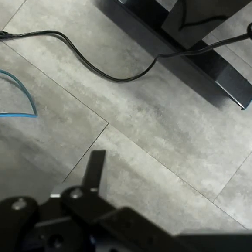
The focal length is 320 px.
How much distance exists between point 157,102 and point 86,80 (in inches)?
10.11

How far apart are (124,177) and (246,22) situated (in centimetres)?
69.1

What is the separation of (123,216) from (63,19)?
1065 mm

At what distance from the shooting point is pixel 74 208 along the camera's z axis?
0.11 metres

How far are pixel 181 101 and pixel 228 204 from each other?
409 mm

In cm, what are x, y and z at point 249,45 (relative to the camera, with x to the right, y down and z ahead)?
(43.7, -28.5, 111.0)

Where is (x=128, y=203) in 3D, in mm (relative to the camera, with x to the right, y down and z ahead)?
(7, 273, 1126)

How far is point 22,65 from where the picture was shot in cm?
107.0

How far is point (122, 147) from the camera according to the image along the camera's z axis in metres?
1.11

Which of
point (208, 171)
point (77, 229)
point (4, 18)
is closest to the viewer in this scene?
point (77, 229)

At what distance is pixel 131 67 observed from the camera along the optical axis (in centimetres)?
109.3

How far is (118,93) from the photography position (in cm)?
109.7

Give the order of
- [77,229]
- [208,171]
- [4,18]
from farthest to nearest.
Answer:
[208,171], [4,18], [77,229]

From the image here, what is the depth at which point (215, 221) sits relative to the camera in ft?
3.77

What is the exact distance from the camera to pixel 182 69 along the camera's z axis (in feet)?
3.62

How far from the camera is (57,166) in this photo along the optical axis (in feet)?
3.61

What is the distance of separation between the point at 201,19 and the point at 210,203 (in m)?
0.70

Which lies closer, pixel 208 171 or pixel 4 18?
pixel 4 18

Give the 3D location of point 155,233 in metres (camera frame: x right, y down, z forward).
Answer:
(0.008, 0.029, 0.088)

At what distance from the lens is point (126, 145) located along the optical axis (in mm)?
1113

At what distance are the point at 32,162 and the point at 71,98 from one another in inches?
10.06

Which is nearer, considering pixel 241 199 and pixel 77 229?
pixel 77 229
